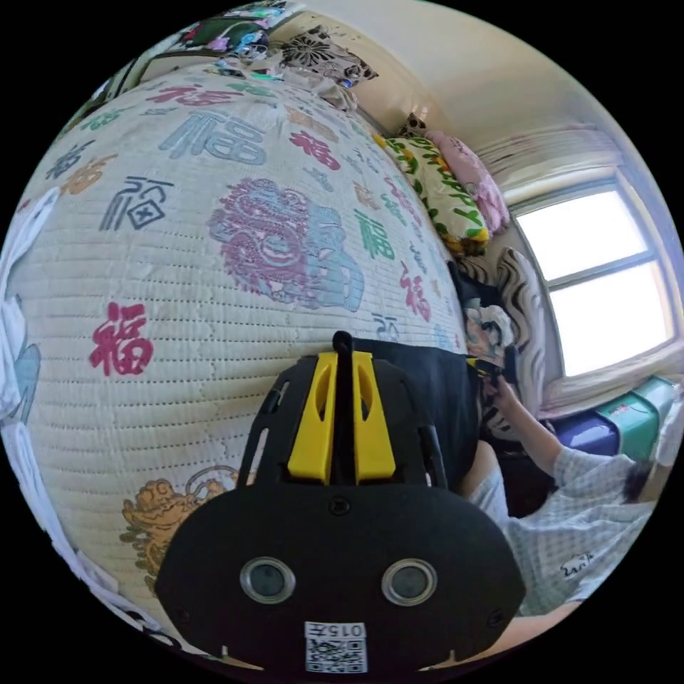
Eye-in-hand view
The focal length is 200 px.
Q1. Give the depth of the bed @ [178, 300] relative to the camera. [centimetres]
A1. 11.0 cm

Q2. When you look at this picture and think about how far things are from the camera, which would you say is nearer, pixel [298, 320] or pixel [199, 457]?
A2. pixel [199, 457]

Q3. Between pixel [298, 315] and pixel [445, 311], which is nearer the lens?
A3. pixel [298, 315]

Q4. how much behind pixel [277, 342] is pixel [504, 333]
[centimetres]
A4. 49.3 cm

Q5. For this image, determine the depth of pixel [452, 212]. [centimetres]
A5. 82.6 cm

Q6. Straight-line distance, pixel [298, 315] to the bed @ [178, 300] (centimetres)?
A6. 10.5 cm

